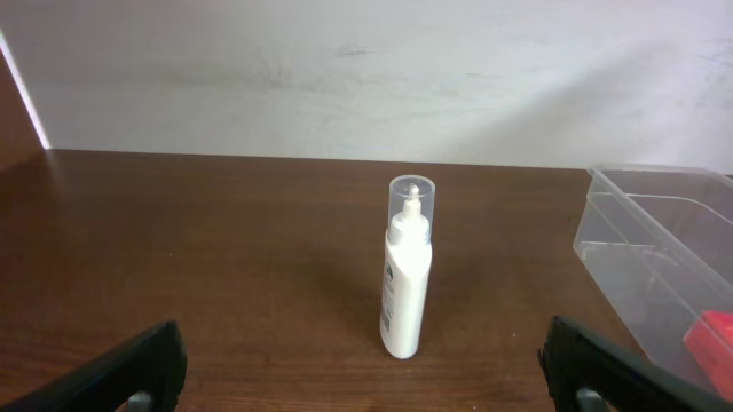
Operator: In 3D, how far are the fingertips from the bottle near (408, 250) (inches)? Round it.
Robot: The fingertips are 6 inches from the bottle near (408, 250).
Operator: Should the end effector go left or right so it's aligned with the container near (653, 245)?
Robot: Right.
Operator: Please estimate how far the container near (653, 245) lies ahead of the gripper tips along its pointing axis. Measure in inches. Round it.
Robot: Around 7 inches forward.
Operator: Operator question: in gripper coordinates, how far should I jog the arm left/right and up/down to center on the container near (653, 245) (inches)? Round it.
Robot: The sideways and vertical offset from the gripper's axis to the container near (653, 245) is 9 inches right and 3 inches down.
